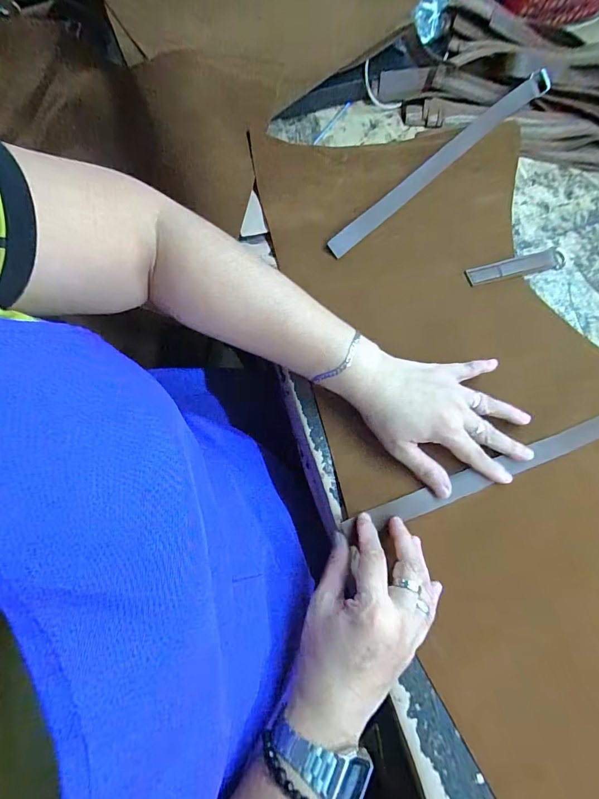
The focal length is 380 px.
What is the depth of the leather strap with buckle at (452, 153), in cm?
42.0
